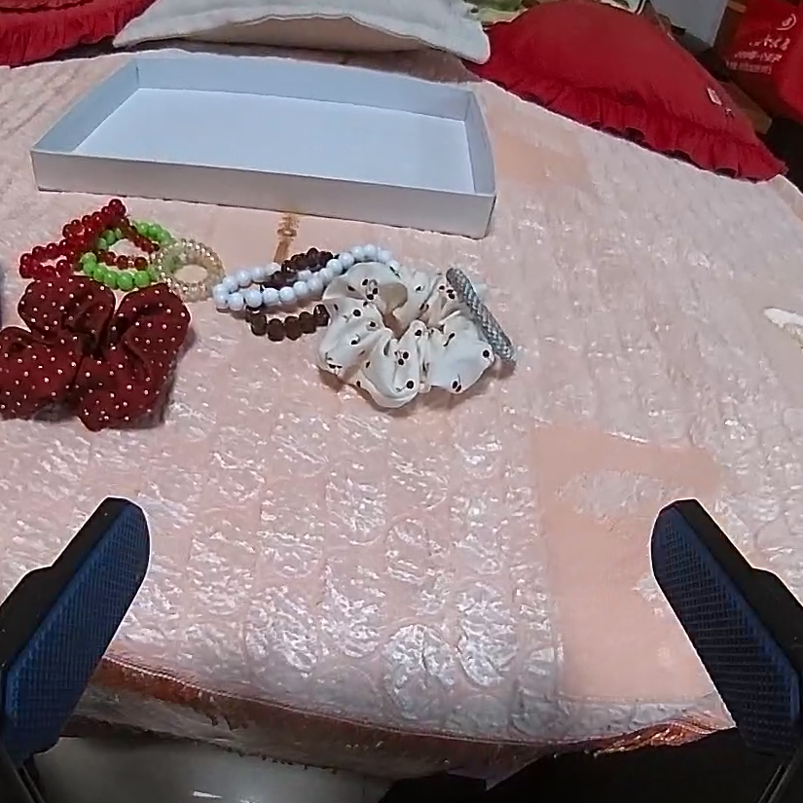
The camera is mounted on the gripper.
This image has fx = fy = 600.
**Question:** Splitting the photo down the middle, which half would be wrong to throw away if the part of the white tray at (x=231, y=128) is needed, right or left?
**Answer:** Left.

**Question:** If the camera pans steadily, which direction, right or left, makes the white tray at (x=231, y=128) drop out of view soonest?
**Answer:** Right.

